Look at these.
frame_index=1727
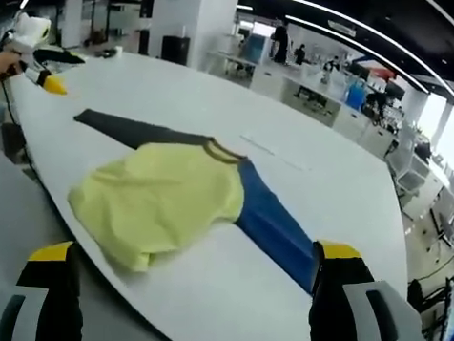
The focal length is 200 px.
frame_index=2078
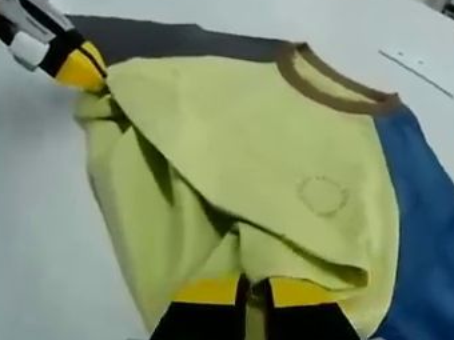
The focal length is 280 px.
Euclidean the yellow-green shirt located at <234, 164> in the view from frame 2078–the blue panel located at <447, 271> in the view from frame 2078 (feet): 0.5
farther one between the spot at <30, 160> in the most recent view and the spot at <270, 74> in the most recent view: spot at <270, 74> in the most recent view
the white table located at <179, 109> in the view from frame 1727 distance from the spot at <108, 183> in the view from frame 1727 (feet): 1.5
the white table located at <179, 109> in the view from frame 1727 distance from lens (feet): 2.4
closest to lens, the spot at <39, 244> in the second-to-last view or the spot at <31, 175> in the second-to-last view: spot at <39, 244> in the second-to-last view
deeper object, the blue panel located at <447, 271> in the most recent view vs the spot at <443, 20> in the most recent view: spot at <443, 20> in the most recent view
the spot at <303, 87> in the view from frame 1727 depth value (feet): 14.2
